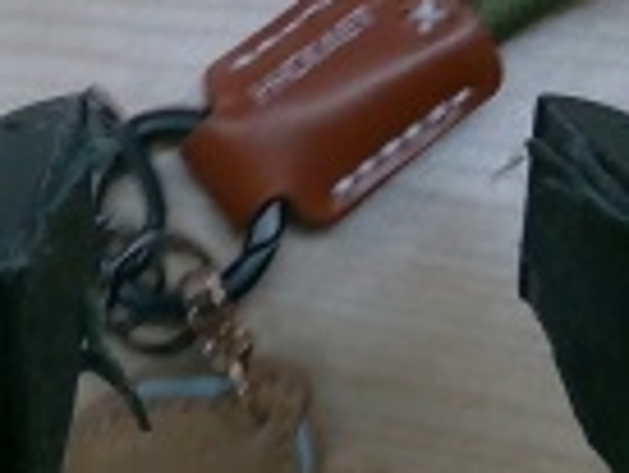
- 3D dist point (511, 61) to point (144, 117): 5.0cm
- 3D dist point (296, 195) to point (346, 319): 1.9cm
- 3D dist point (227, 117) to point (475, 112): 3.5cm
- point (227, 117) distance from viewpoint: 12.3cm
- estimated depth of point (346, 319): 13.3cm
- distance camera to point (144, 117): 13.0cm
- distance camera to point (296, 195): 12.4cm
